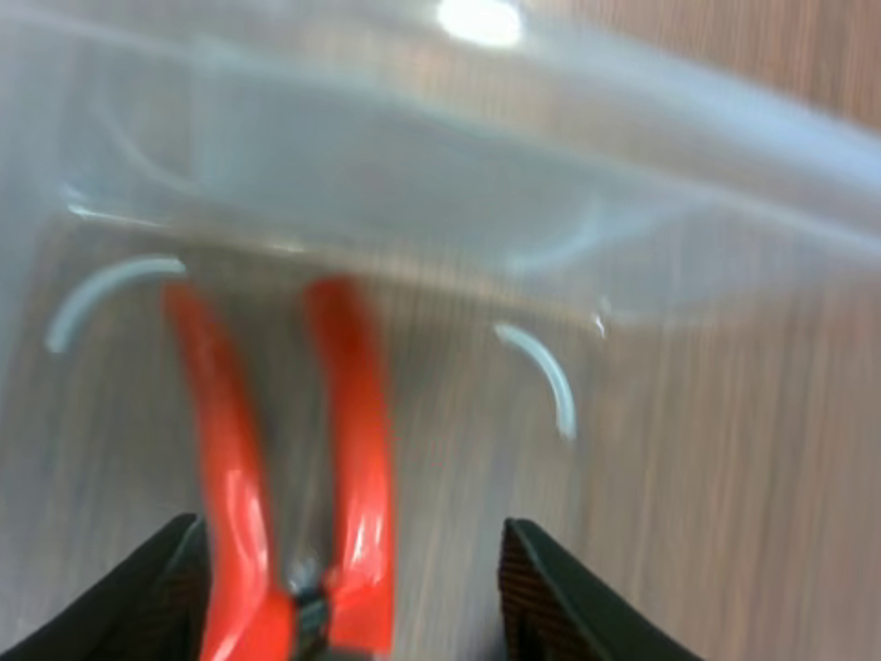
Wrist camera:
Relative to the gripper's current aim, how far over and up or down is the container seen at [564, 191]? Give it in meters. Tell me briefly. Shift 0.063 meters to the right and 0.033 meters up.
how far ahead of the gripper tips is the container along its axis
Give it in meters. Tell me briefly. 0.112 meters.
